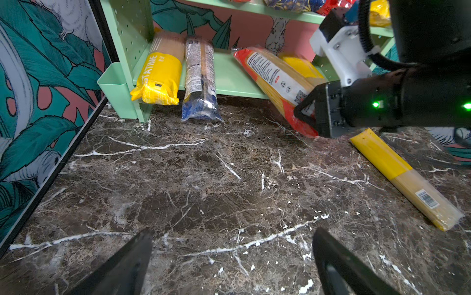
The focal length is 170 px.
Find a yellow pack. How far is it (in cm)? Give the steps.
Pixel: (397, 176)
Opposite edges: (396, 188), (414, 169)
Span in the image = √((414 − 396)² + (188 − 169)²) = 26 px
Physical span ≈ 6.8 cm
Depth = focal length × physical span ÷ span in the image = 170 × 6.8 ÷ 26 = 44.5 cm
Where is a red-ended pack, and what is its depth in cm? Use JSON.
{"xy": [267, 74], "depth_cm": 35.4}
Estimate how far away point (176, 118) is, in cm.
46.7
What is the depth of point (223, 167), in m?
0.395
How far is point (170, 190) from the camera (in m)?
0.342
